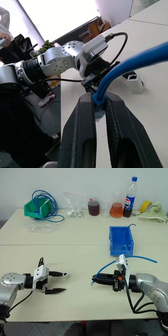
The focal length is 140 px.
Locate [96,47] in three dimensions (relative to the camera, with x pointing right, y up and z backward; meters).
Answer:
(0.024, 0.068, -0.257)

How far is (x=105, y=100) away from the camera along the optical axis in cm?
8.6

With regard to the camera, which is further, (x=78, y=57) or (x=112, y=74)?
(x=78, y=57)

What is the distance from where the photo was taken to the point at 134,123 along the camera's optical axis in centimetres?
6.7

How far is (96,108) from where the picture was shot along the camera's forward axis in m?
0.09

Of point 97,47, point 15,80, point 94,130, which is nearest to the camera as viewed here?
point 94,130

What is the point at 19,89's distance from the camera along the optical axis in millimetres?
361

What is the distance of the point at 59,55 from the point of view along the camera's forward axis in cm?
34.4

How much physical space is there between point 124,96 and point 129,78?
4.7 cm

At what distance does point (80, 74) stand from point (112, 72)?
0.28 metres

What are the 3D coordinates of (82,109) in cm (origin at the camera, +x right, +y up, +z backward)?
(-0.1, -1.3, -7.3)

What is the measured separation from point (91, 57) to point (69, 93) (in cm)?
19.7

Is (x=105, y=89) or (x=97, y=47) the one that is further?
(x=97, y=47)

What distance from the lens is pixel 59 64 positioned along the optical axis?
1.157ft

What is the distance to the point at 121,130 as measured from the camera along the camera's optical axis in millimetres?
62

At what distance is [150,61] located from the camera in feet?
0.17

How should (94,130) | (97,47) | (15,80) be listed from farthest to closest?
1. (15,80)
2. (97,47)
3. (94,130)

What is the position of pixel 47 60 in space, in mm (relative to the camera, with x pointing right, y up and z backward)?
(-91, 58, -345)

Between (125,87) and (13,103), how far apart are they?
12.04 inches

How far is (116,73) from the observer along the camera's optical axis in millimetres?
64

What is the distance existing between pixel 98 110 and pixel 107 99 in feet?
0.04

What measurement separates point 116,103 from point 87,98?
18 millimetres

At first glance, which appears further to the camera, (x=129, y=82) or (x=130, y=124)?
(x=129, y=82)
